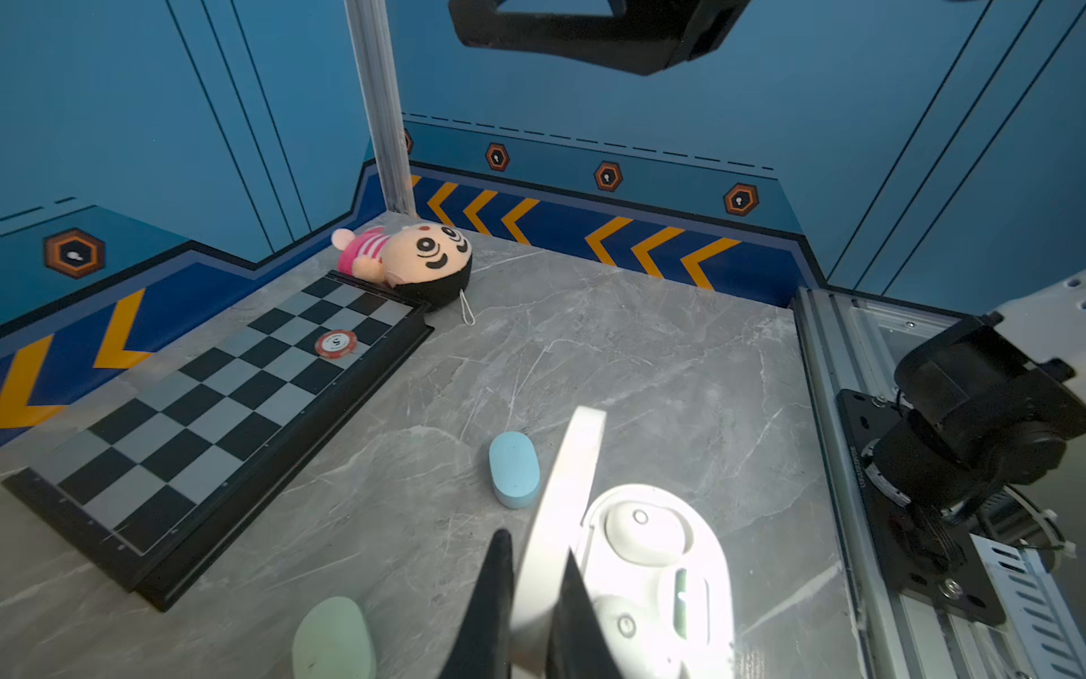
[request] Hey, can you tell me if the closed light blue case at pixel (513,468) is wider than 2 cm? (Y/N)
[reply] Y
[request] Which side of the image would the white charging case at pixel (714,546) move toward on its way to the closed mint green case at pixel (334,641), the left or the right?
[reply] left
[request] Getting the closed mint green case at pixel (334,641) to the closed light blue case at pixel (513,468) means moving it which way on screen, right or left?
[reply] right
[request] Would a person carrying the white charging case at pixel (714,546) over to the plush doll have to move it toward the right or the left side of the photo?
[reply] left
[request] Toward the white charging case at pixel (714,546), does the red chip need to move up or down in the image?
[reply] down
[request] The red chip remains still. In the picture, must the closed light blue case at pixel (513,468) travel down or up to get to it?
[reply] up
